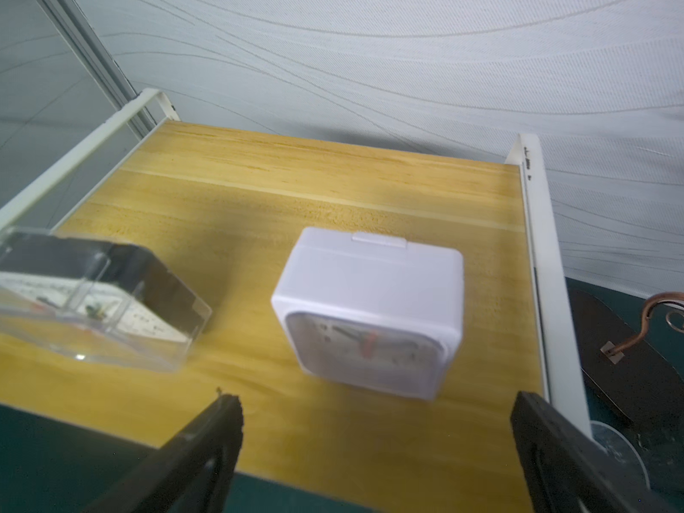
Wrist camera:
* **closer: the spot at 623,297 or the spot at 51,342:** the spot at 51,342
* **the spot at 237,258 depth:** 0.173 m
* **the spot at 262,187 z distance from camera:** 0.203 m
